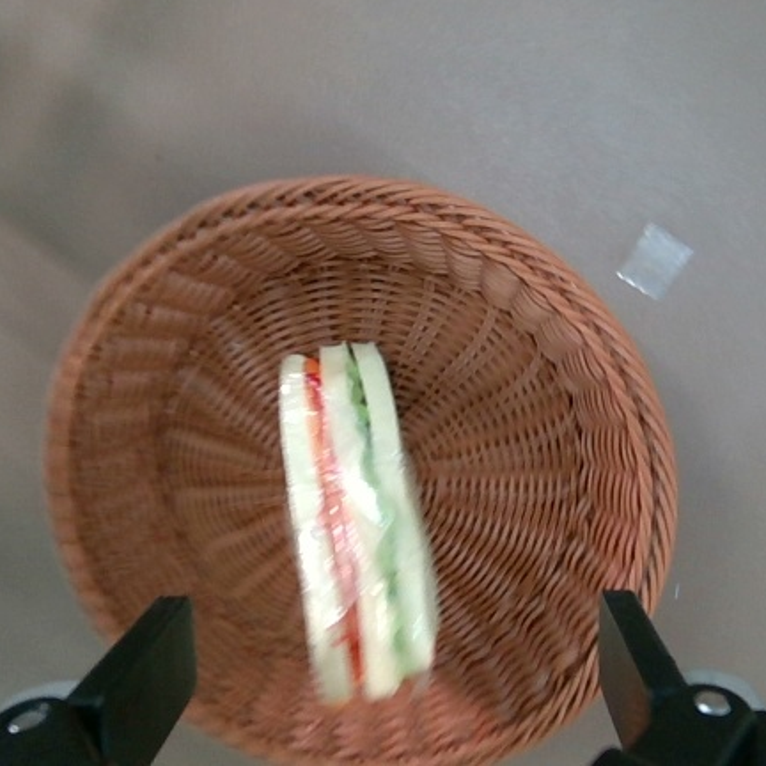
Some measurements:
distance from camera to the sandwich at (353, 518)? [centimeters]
27.4 centimeters
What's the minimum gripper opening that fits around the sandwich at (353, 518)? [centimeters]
5.2 centimeters
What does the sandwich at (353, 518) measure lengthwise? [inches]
5.8 inches
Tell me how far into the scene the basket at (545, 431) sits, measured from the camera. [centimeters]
33.2 centimeters
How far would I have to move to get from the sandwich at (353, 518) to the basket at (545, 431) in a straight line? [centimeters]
10.7 centimeters
